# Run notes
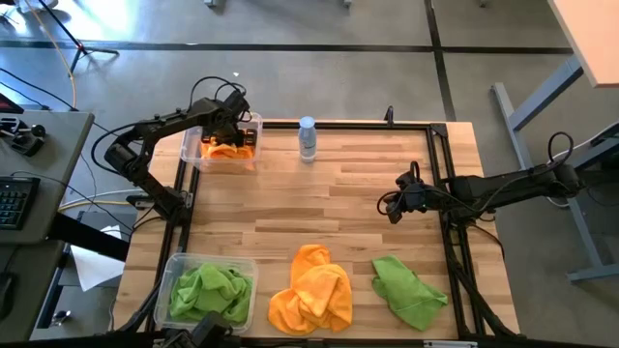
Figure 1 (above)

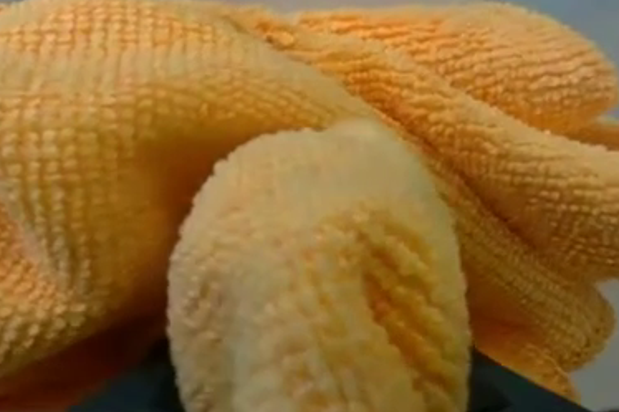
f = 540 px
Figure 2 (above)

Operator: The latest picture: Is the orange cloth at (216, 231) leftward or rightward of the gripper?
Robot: left
